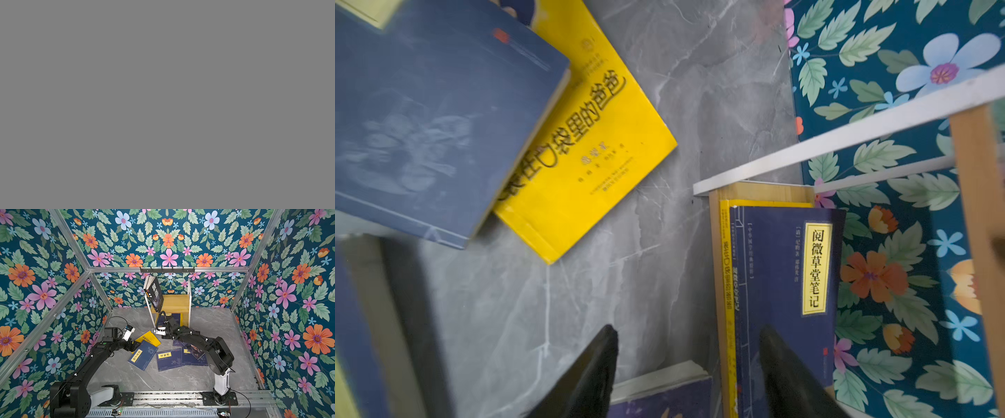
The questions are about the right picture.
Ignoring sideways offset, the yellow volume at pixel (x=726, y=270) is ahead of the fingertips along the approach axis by 11.1cm.
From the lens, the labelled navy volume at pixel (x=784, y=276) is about 22.8cm away.
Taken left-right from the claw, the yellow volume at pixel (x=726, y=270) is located 4.2cm right.
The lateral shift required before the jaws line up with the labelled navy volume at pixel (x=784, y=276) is 9.7cm right.
